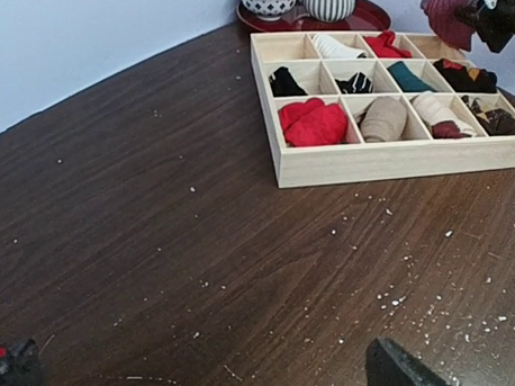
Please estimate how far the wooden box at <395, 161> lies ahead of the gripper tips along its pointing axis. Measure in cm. Around 27.3cm to go.
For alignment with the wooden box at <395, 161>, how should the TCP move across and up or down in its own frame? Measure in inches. The gripper should go 7.8in to the right and 2.2in down.
